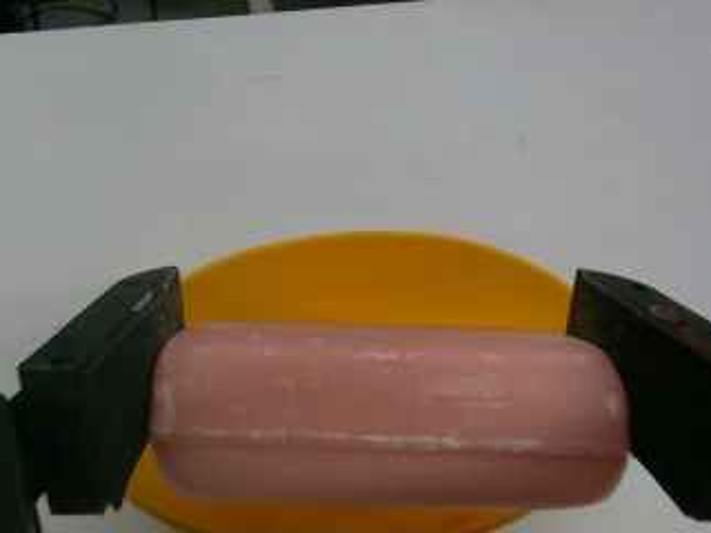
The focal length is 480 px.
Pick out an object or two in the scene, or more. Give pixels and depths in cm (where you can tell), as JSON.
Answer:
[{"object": "pink sausage", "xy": [389, 414]}, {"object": "bowl", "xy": [378, 276], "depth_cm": 13.9}]

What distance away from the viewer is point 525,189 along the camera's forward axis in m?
0.225

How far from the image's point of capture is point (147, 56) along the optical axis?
244mm

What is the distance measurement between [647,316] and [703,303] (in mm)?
159

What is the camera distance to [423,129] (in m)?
0.238

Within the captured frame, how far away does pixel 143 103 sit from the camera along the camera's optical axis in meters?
0.226

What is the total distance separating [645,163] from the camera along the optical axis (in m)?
0.243

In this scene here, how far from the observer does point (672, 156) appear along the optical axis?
0.248 meters

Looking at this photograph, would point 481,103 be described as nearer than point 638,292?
No

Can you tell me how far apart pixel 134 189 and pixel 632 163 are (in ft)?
0.765

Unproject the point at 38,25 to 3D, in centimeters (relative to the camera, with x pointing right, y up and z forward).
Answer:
(-86.0, 65.5, 124.9)

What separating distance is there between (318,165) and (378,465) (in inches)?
6.63

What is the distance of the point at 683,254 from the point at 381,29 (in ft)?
0.629

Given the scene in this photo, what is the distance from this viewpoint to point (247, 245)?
0.632 feet

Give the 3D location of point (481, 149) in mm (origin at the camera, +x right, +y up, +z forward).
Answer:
(60, 56, 236)

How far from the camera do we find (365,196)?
0.213m

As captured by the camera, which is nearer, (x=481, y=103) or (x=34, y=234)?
(x=34, y=234)

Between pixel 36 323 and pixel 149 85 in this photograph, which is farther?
pixel 149 85
